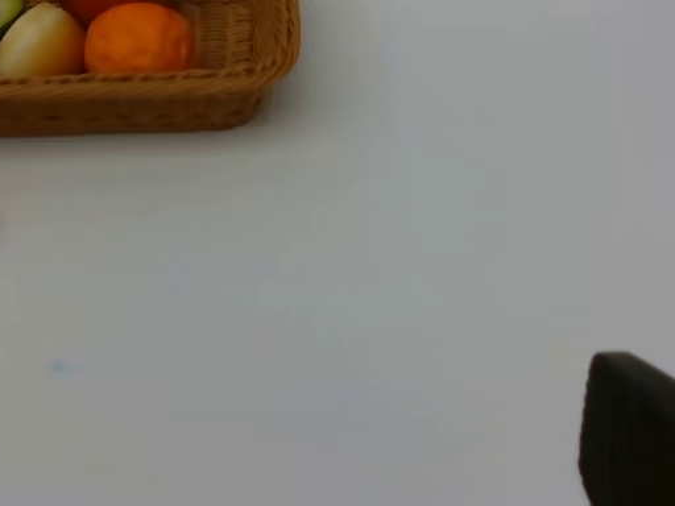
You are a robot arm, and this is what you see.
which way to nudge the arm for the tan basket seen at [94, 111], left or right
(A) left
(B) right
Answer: A
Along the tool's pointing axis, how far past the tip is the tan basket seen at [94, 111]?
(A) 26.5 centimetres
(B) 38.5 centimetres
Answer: B
